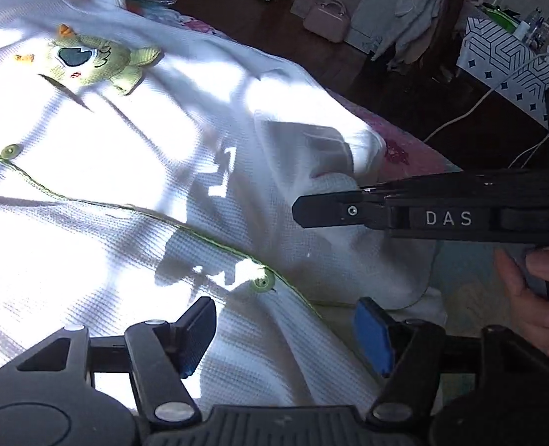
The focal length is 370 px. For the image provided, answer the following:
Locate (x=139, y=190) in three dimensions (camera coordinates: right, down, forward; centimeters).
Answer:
(-9.2, -2.2, 24.1)

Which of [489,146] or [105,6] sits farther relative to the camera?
[489,146]

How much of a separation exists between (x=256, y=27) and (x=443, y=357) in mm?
2303

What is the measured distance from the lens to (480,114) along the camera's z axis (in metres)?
0.773

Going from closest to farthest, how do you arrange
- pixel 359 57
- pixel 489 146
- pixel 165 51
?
pixel 165 51 < pixel 489 146 < pixel 359 57

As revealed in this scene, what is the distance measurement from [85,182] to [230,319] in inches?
5.31

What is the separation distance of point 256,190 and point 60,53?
0.794 feet

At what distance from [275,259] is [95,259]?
0.113 m

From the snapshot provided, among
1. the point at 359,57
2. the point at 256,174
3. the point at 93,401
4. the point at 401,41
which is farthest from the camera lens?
the point at 359,57

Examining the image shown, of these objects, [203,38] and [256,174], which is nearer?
[256,174]

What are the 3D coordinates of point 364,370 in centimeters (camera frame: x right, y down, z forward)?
(5.4, 9.0, 21.0)

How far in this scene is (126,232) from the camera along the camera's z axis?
0.207 m

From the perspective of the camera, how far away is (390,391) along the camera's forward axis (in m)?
0.066

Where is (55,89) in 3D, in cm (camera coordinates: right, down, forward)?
(-18.6, -11.2, 26.2)

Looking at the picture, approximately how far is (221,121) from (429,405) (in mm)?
286

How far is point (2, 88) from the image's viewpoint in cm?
24.5

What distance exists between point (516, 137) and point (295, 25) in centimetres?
193.6

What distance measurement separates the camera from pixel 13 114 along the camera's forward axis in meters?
0.235

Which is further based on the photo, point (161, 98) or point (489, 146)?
point (489, 146)

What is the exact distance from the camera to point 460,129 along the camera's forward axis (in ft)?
2.694

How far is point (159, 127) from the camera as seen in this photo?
281mm

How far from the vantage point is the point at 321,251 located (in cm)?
25.4

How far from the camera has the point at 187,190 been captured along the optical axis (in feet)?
0.828
